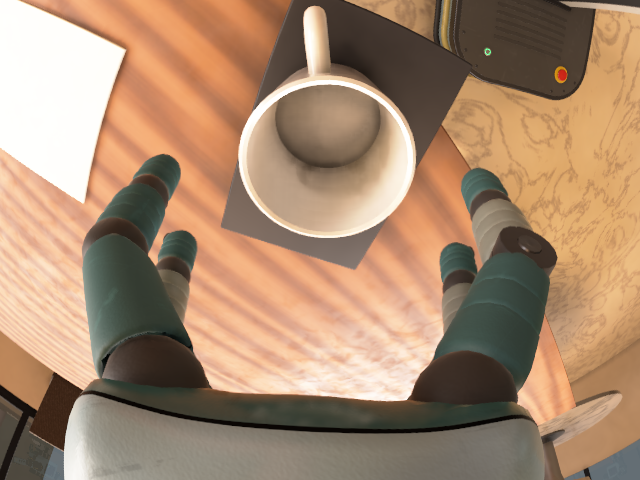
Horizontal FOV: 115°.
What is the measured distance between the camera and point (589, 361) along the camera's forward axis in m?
2.019

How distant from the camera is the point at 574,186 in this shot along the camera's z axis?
1.059 metres

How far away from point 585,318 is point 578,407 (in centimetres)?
107.2

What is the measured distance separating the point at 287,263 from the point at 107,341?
32.4 centimetres

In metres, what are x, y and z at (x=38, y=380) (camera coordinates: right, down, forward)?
(-1.665, 0.831, 1.233)

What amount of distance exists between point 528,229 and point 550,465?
1.777 m

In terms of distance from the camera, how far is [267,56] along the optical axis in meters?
0.232

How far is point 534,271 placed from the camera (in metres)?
0.061

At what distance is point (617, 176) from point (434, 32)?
1137mm

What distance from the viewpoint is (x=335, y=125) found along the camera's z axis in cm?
22.6

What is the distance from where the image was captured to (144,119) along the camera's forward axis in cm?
26.3

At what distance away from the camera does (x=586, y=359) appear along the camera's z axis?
198.7 centimetres

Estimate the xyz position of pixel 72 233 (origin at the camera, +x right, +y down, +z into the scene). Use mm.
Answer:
(-343, -9, 350)

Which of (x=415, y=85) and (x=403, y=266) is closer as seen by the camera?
(x=415, y=85)

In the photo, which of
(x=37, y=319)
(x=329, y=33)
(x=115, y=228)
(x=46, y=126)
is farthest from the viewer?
(x=37, y=319)

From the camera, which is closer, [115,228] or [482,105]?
[115,228]

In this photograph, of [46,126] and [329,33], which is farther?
[46,126]

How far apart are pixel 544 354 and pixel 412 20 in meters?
0.941

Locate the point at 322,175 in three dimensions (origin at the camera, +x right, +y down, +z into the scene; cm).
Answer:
(0.2, -4.8, 23.6)

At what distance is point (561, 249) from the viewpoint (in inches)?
49.84

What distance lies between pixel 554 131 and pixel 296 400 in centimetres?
133.3

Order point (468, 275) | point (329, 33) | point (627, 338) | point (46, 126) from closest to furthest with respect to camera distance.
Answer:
point (468, 275) → point (329, 33) → point (46, 126) → point (627, 338)

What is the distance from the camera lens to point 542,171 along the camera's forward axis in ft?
3.398
